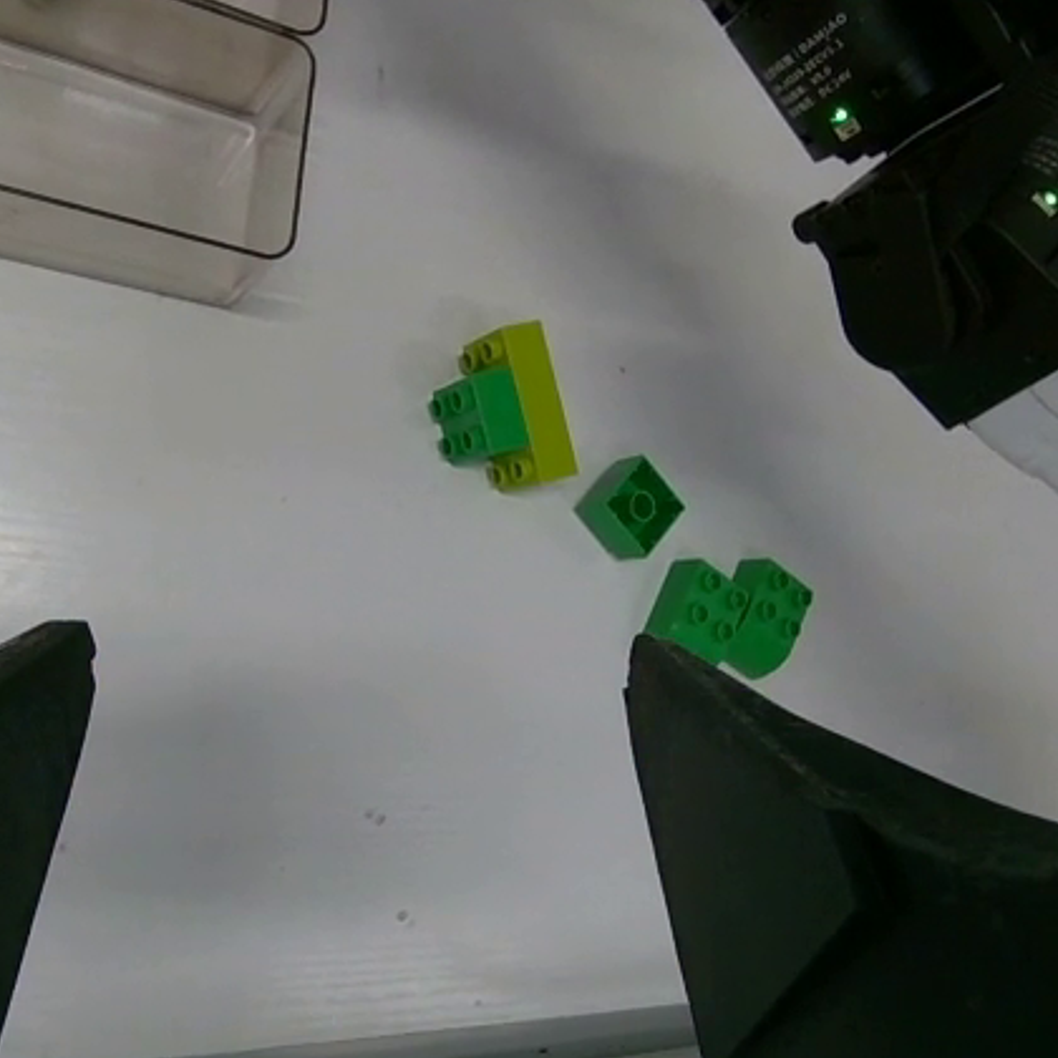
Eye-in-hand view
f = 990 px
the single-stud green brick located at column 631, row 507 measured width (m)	0.04
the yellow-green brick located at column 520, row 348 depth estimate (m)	0.39
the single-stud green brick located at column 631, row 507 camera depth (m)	0.42
